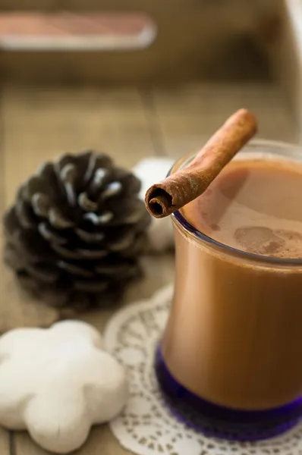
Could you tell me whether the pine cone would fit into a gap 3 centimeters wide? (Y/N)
N

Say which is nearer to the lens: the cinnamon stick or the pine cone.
the cinnamon stick

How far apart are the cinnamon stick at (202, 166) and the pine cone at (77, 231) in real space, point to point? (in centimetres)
8.6 centimeters

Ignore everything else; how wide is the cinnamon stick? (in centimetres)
1.1 centimeters

